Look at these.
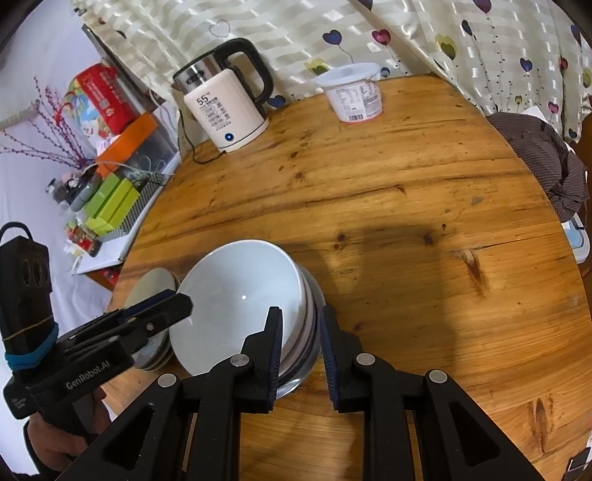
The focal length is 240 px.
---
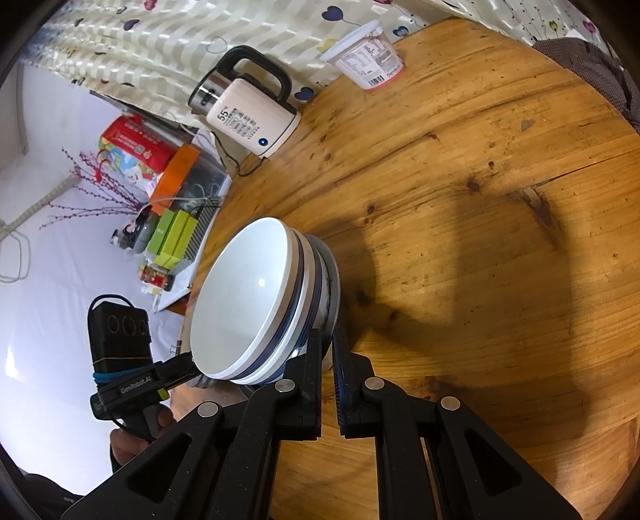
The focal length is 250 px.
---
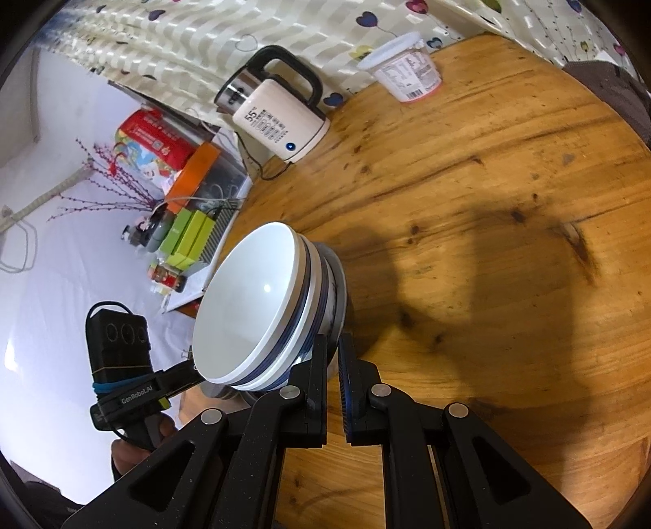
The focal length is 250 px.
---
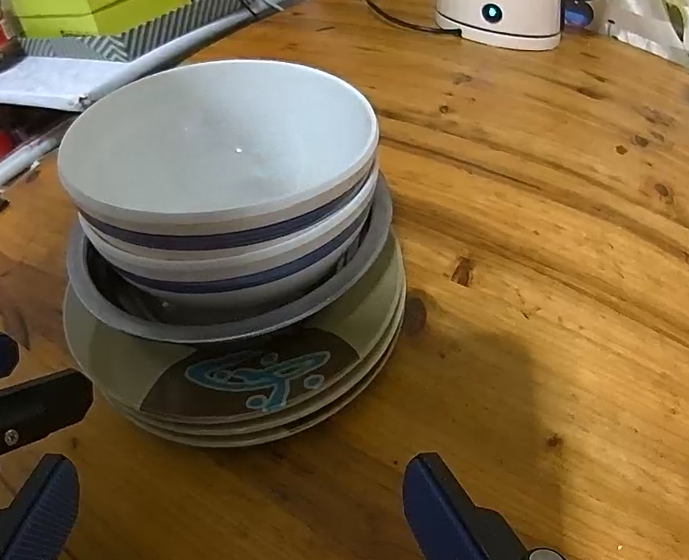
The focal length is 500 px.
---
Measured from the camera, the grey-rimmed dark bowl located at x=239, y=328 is 15 centimetres away.
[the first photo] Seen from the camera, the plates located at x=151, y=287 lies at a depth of 30 centimetres.
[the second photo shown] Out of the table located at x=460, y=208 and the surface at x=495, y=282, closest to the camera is the surface at x=495, y=282.
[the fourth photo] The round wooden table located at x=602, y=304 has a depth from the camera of 23 centimetres.
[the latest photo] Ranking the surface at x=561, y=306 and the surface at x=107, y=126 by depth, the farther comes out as the surface at x=561, y=306.
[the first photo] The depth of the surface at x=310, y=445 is 14 centimetres.
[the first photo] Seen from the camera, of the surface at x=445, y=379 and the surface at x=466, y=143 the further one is the surface at x=466, y=143.
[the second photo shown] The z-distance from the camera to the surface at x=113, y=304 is 19 centimetres.
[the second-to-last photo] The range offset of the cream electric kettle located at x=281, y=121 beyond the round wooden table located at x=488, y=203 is 27 centimetres.
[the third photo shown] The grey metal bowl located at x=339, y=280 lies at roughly 14 centimetres from the camera.
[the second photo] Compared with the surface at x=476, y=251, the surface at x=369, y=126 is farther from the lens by 14 centimetres.
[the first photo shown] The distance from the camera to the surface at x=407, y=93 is 38 centimetres.
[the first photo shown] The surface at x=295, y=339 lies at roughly 13 centimetres from the camera.
